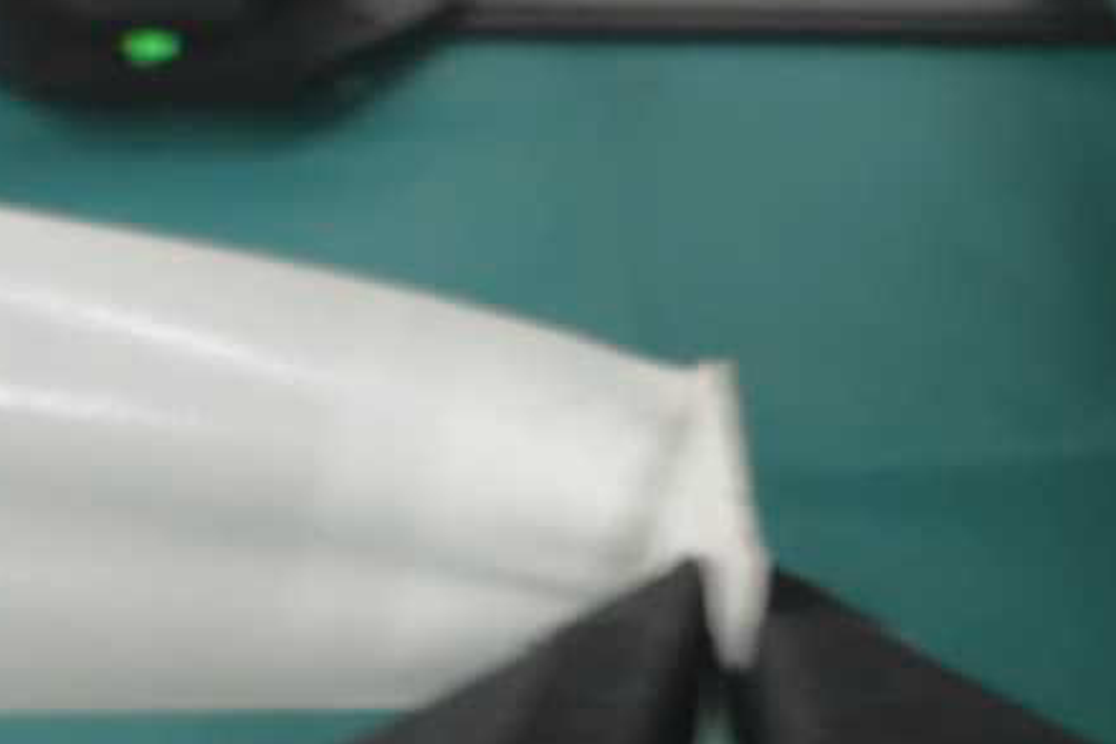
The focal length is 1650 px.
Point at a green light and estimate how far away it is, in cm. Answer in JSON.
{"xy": [153, 49], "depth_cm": 51.3}
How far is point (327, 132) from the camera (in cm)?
52.7
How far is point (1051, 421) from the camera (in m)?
0.471
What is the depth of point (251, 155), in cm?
51.3
